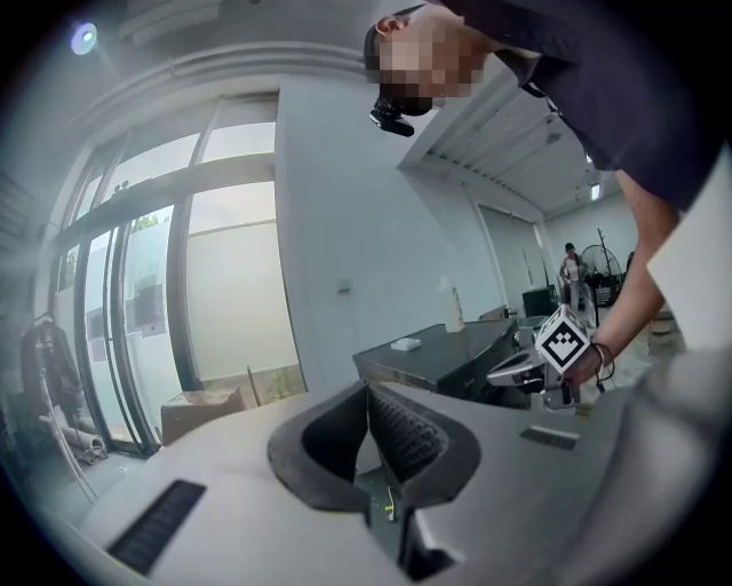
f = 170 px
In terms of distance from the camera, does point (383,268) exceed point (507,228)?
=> no
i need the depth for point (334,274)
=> approximately 1.19 m
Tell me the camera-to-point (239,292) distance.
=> approximately 1.23 m
